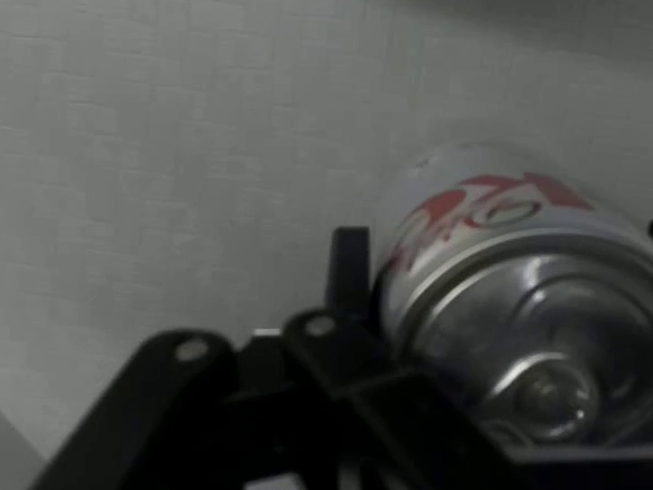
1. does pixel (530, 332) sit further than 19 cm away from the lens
no
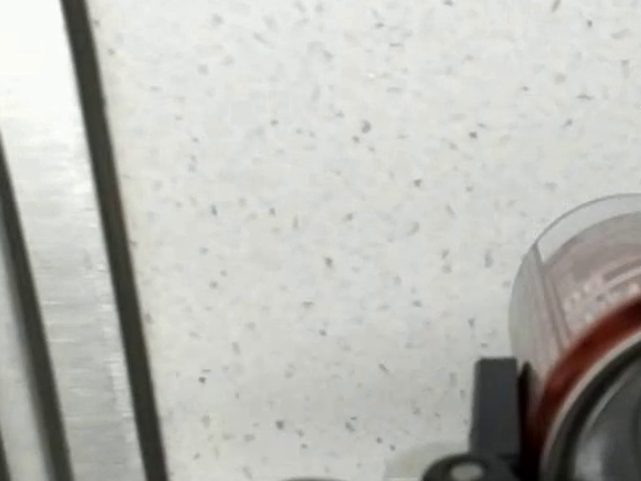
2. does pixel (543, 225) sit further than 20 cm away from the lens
yes
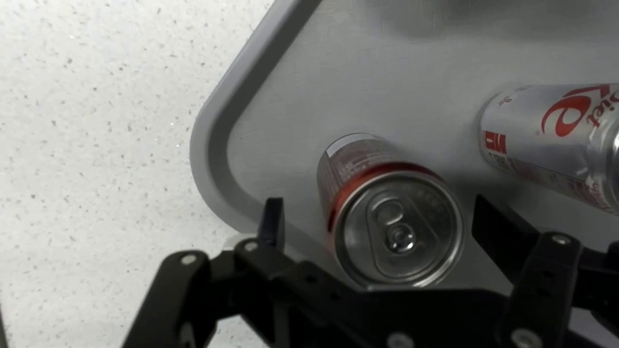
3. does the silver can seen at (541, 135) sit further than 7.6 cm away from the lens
yes
